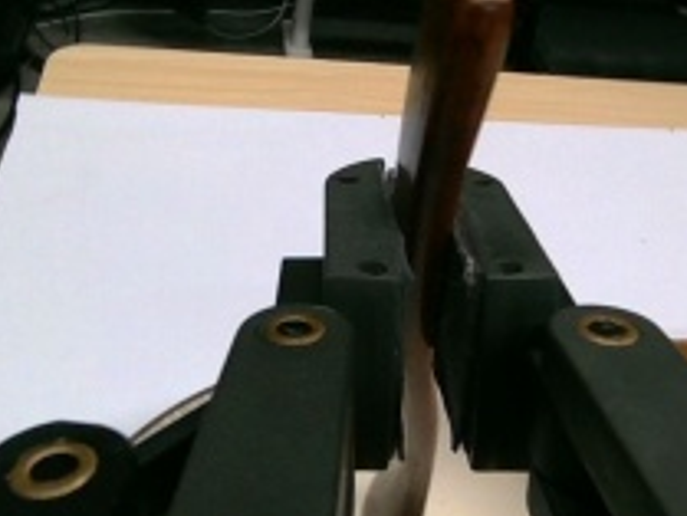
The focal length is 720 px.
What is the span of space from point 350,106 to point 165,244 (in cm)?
19.4

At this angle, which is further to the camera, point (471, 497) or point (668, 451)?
point (471, 497)

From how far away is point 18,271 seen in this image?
0.956ft

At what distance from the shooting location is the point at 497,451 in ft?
0.292

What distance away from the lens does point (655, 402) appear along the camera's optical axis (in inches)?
2.51

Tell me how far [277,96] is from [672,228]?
0.250 m

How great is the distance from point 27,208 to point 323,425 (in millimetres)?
294

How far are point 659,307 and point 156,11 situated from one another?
178.8 cm

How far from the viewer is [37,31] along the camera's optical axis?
1653 millimetres

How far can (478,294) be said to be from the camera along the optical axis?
0.083m

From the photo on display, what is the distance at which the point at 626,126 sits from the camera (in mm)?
507

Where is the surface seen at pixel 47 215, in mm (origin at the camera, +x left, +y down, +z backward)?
(130, -19, -317)

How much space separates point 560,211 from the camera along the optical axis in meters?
0.377

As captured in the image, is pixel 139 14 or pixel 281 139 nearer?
pixel 281 139

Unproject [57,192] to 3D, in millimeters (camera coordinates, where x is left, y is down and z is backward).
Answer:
(131, -30, -329)

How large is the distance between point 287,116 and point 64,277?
16.7 cm

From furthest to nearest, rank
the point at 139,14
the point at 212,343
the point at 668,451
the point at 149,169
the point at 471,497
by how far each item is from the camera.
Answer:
1. the point at 139,14
2. the point at 149,169
3. the point at 212,343
4. the point at 471,497
5. the point at 668,451

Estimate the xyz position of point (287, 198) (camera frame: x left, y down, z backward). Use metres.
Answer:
(0.027, -0.029, -0.351)

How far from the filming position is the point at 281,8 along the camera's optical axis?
6.570 ft

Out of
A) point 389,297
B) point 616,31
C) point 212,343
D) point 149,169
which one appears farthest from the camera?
point 616,31

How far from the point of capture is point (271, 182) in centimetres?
35.8

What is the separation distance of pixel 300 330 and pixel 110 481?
0.025 meters

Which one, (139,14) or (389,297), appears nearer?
(389,297)
